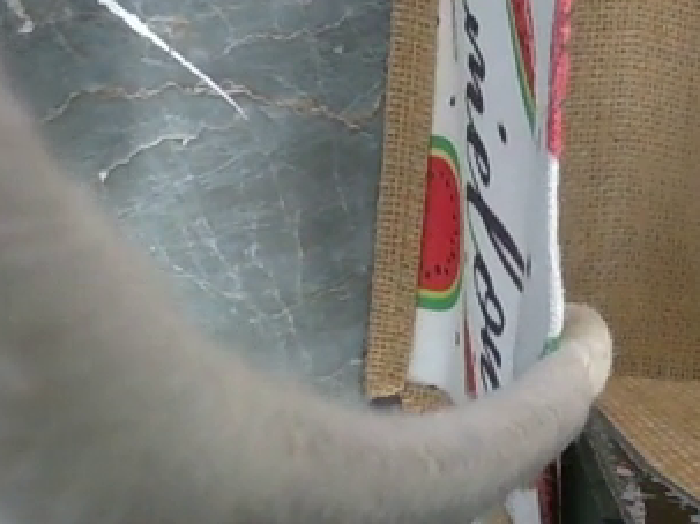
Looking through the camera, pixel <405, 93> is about 24.8 cm away.
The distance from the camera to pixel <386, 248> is 25.4 cm.
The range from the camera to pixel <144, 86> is 24.3 cm.
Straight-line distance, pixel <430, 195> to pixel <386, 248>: 2.1 cm.
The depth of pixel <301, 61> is 24.6 cm.
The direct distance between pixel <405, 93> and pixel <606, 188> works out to 6.5 cm.
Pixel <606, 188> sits 25.8 cm from the camera.
